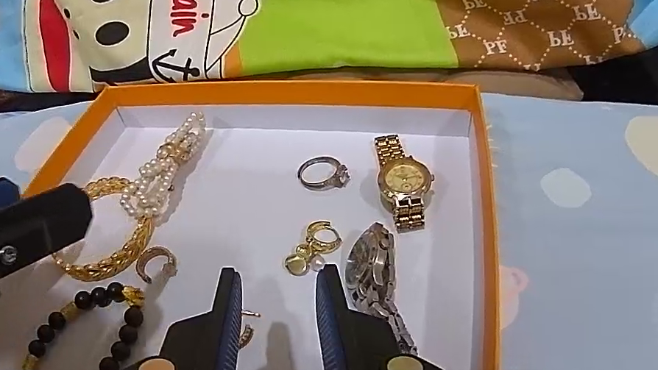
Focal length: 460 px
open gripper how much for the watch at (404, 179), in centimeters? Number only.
2.3
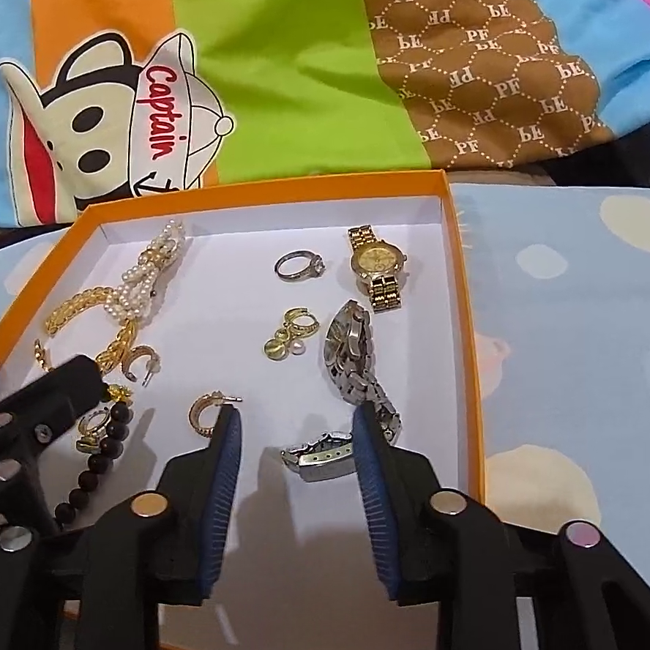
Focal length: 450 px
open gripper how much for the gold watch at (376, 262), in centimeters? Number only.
2.1
